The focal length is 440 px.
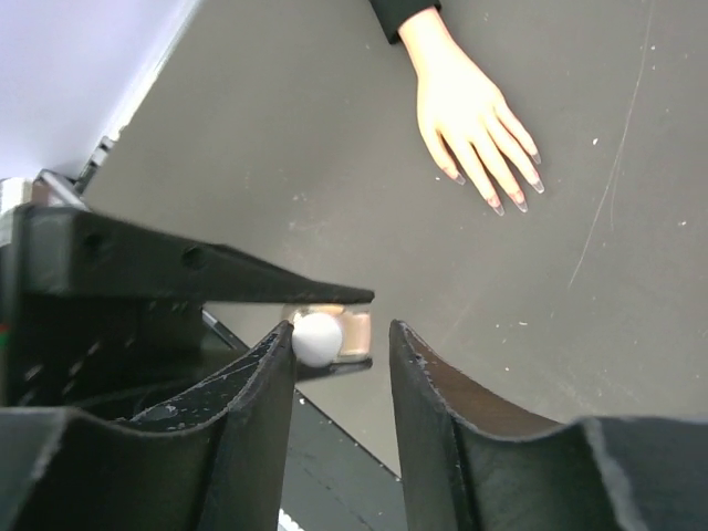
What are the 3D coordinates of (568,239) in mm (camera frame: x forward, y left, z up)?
(436, -217, 30)

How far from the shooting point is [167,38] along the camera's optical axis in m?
0.600

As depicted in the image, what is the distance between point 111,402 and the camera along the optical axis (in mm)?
115

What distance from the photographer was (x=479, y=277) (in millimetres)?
455

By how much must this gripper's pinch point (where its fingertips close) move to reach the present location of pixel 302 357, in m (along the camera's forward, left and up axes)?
(0.006, 0.015, -0.011)

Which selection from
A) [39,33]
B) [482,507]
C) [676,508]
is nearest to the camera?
[676,508]

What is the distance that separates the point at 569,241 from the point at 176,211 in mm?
468

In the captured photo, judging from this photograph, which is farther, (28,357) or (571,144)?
(571,144)

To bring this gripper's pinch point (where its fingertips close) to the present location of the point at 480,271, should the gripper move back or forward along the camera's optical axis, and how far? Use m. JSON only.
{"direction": "forward", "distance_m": 0.307}

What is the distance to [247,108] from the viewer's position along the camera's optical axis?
0.546 m

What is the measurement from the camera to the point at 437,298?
1.526 feet

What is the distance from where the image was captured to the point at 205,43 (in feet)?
1.873

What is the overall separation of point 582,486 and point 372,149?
1.605 feet

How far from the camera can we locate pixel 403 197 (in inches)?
19.06

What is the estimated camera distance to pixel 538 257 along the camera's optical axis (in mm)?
442

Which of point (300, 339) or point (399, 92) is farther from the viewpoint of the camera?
point (399, 92)

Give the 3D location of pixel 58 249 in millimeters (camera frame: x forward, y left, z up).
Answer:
(105, 72, 5)

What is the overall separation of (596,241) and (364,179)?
0.251 metres

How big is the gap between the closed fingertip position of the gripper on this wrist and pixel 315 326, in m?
0.011

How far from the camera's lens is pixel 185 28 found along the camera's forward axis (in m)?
0.584

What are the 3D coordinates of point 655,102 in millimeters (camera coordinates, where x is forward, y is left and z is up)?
(426, -300, 166)

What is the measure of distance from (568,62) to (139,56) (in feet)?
1.937

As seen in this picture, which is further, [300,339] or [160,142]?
[160,142]

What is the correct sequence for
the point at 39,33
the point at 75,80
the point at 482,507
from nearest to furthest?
the point at 482,507 < the point at 39,33 < the point at 75,80

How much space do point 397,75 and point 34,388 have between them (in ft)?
1.582

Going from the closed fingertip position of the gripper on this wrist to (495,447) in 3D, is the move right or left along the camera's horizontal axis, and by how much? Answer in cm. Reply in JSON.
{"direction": "right", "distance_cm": 1.8}

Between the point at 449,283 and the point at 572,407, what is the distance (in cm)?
17.0
